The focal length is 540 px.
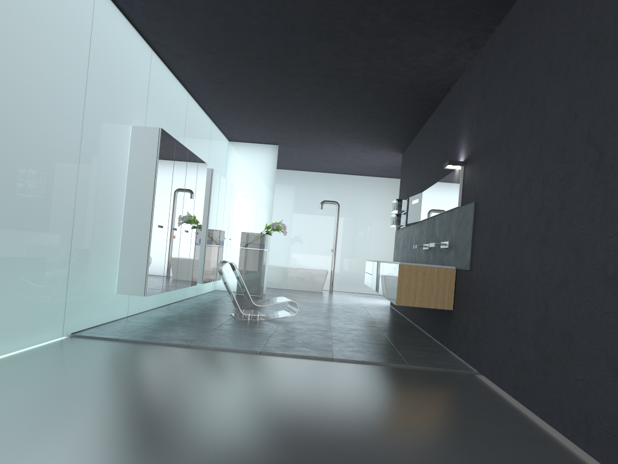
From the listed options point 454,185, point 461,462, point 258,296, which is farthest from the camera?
point 258,296

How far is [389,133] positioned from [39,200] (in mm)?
7897

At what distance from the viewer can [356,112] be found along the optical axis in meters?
9.94

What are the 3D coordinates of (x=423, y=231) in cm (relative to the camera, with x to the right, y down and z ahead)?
(201, -21, 937)

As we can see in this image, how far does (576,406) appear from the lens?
11.3 feet

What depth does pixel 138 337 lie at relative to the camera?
5962mm

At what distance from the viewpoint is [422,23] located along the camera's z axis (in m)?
6.04

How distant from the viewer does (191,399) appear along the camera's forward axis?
12.5 ft

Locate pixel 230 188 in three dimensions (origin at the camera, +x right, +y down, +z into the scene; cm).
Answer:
(-178, -125, 1221)

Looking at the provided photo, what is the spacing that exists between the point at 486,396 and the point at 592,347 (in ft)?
5.02

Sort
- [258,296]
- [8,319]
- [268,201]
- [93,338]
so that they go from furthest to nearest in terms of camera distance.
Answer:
[268,201] → [258,296] → [93,338] → [8,319]

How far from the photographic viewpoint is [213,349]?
5.74 metres

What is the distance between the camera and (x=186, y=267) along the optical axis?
8863 mm

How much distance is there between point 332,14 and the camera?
602cm

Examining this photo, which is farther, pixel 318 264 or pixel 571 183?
pixel 318 264

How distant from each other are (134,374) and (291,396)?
1.32 m

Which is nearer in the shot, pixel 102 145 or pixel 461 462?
pixel 461 462

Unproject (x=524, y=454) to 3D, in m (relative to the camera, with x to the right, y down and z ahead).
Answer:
(1.31, 1.28, 3.25)

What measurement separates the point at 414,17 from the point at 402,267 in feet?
9.77

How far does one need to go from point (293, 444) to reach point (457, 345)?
3945 mm

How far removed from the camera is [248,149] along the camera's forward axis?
13.5m

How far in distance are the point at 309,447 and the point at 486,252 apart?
3.40 m

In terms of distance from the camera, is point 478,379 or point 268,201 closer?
point 478,379
